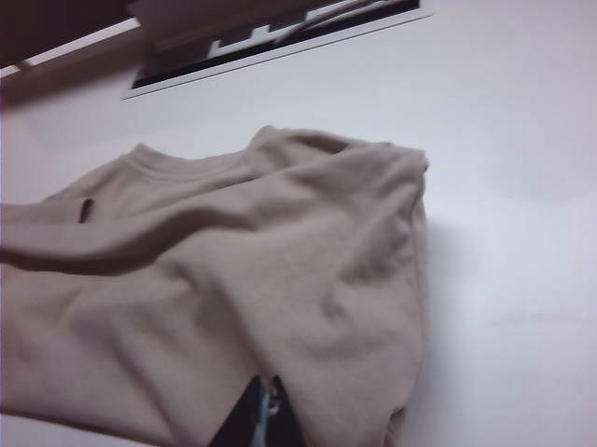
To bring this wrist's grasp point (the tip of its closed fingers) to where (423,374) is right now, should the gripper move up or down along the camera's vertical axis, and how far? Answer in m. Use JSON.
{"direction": "down", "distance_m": 0.050}

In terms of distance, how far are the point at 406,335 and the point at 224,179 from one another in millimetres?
230

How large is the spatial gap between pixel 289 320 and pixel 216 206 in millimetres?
113

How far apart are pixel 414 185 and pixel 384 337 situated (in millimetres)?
81

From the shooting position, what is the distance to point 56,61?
0.71 m

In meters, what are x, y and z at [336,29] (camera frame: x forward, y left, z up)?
(0.428, -0.033, 0.194)

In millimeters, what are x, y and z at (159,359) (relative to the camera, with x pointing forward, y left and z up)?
(307, 104, -100)

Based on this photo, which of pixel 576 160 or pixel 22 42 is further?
pixel 22 42

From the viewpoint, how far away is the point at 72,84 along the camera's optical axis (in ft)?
2.10

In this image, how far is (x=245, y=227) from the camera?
29.9cm

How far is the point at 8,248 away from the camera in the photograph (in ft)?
1.37

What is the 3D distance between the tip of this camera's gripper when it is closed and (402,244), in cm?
14.8

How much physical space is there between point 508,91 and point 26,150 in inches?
24.08

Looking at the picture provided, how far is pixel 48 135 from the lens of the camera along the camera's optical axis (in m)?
0.59

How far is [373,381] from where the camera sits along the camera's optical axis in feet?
0.66

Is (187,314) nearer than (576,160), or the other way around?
(576,160)

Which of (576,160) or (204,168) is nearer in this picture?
(576,160)

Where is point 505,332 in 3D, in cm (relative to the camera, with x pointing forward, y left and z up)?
(23.6, -11.1, -6.2)

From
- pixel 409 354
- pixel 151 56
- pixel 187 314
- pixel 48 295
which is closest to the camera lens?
pixel 409 354

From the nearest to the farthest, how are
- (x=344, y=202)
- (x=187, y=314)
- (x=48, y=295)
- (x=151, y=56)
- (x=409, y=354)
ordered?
(x=409, y=354)
(x=344, y=202)
(x=187, y=314)
(x=48, y=295)
(x=151, y=56)

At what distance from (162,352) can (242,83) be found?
11.29 inches

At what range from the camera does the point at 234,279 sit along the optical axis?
271 millimetres

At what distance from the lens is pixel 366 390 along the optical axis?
0.657ft

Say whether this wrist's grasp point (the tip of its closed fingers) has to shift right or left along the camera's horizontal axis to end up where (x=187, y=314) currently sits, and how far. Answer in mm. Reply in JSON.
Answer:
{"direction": "left", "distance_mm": 76}

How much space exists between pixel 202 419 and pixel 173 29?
48.2 centimetres

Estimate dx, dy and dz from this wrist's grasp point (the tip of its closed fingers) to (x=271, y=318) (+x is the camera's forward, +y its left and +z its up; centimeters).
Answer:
(15.1, 1.0, -1.9)

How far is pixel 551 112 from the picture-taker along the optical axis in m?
0.29
